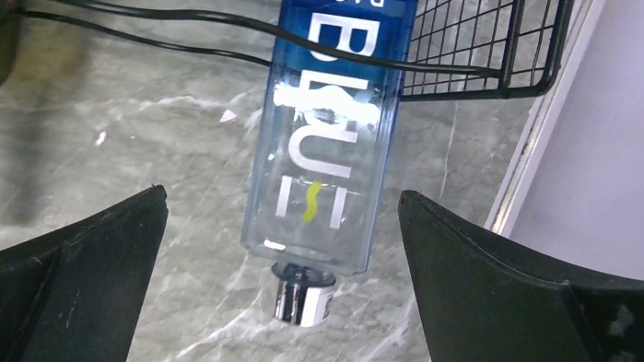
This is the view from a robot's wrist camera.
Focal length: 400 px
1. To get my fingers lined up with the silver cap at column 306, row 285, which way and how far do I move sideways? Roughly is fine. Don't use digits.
one centimetre right
